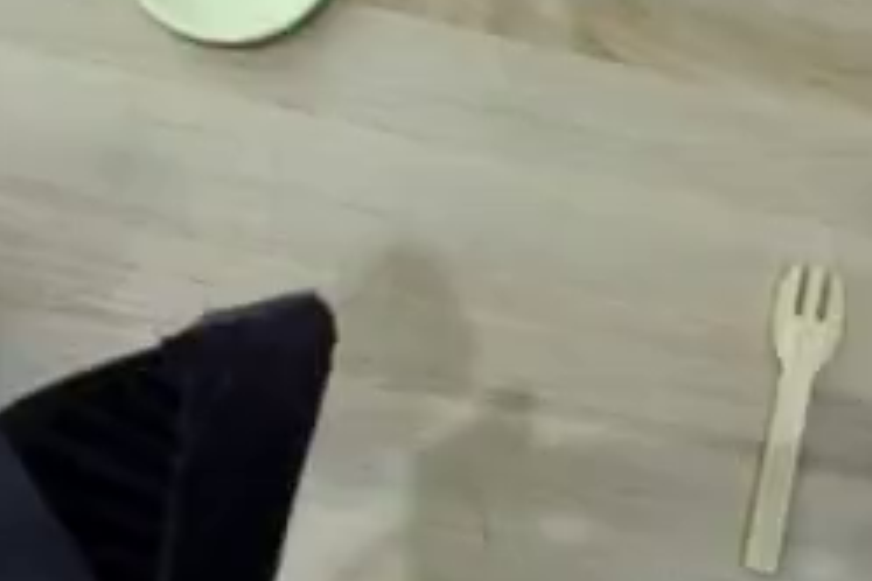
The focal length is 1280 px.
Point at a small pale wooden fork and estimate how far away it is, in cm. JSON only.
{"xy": [810, 295], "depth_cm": 47.8}
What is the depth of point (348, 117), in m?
0.473
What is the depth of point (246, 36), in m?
0.462
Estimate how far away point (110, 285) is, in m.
0.450
